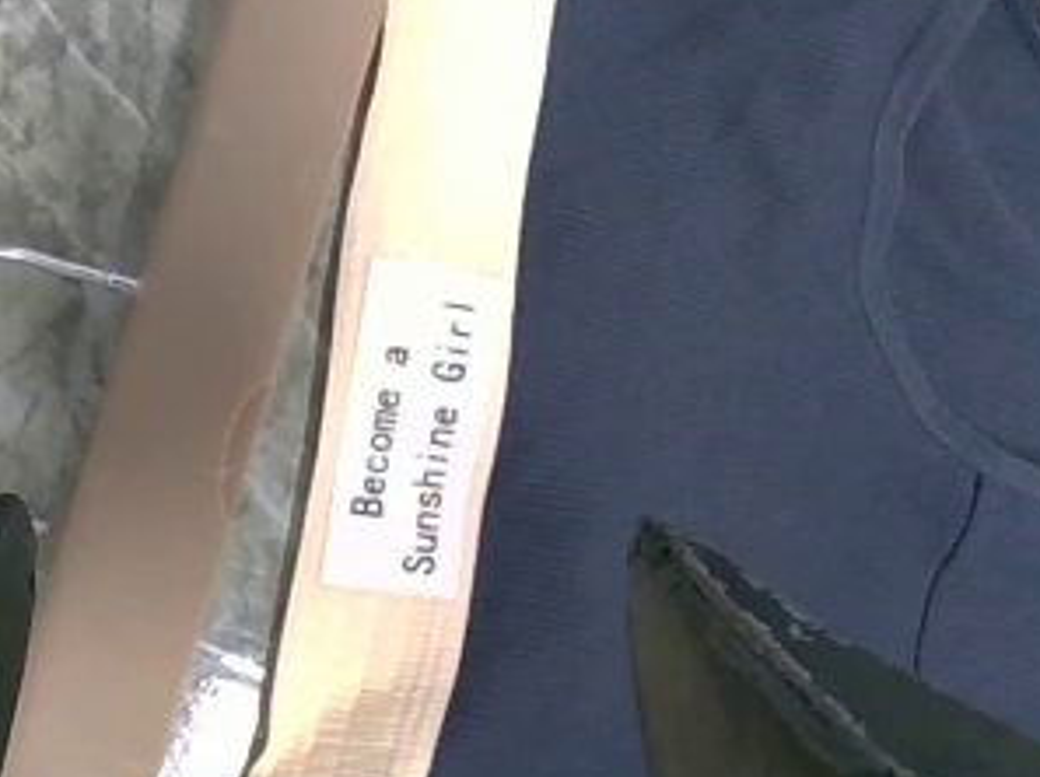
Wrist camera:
Prompt: Is the label under 1 centimetre across? Return JSON.
Response: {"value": false}

Prompt: When the label is moved to the black garment at x=866, y=320, does it go right or left in the photo? Return JSON.
Response: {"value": "right"}

